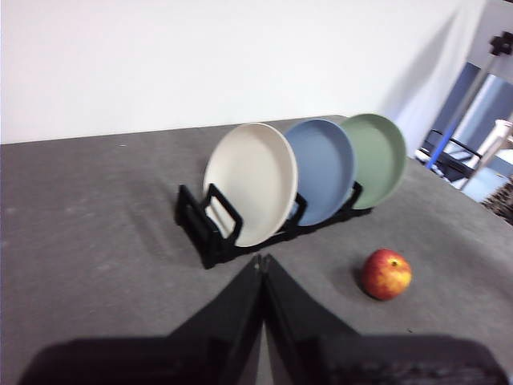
teleop check: sideways distance from claw to the black plate rack at (216, 249)? Answer in centimeters. A rough figure will do.
7 cm to the left
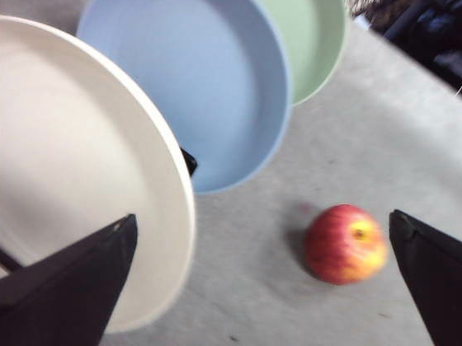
teleop check: sideways distance from claw to the blue plate at (180, 26)? Answer in centimeters. A rough figure will do.
7 cm to the left
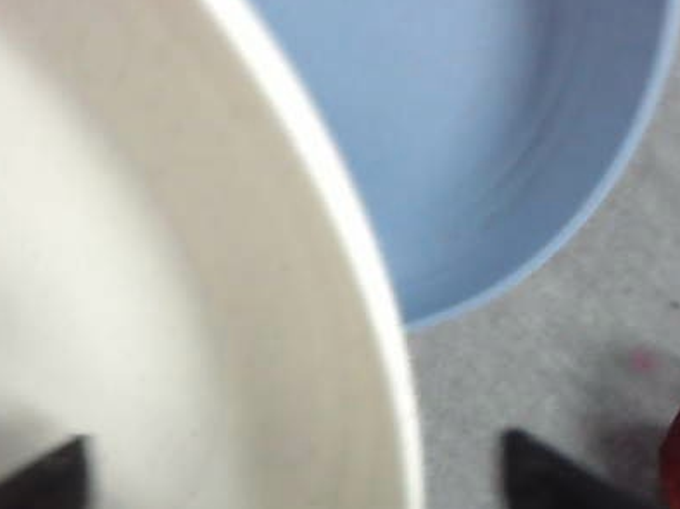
teleop check: sideways distance from claw to the blue plate at (477, 31)? Answer in centimeters. A rough figure will do.
5 cm to the right
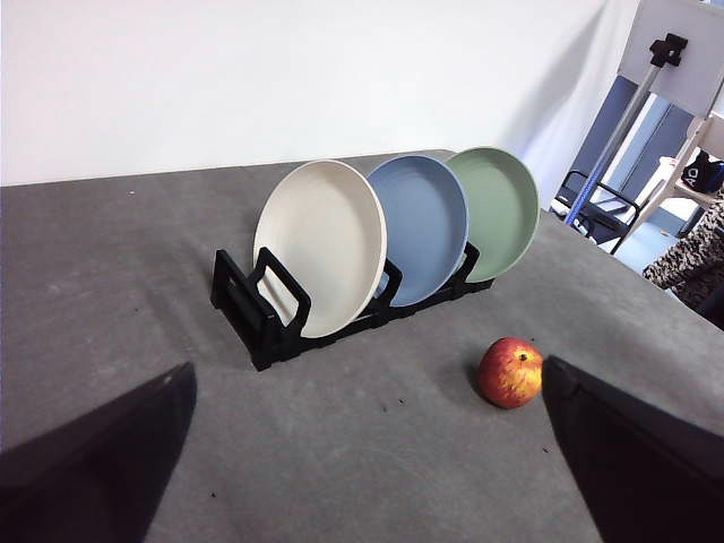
teleop check: sideways distance from claw to the black plate rack at (273, 342)? Answer in centimeters. A rough figure will do.
10 cm to the left
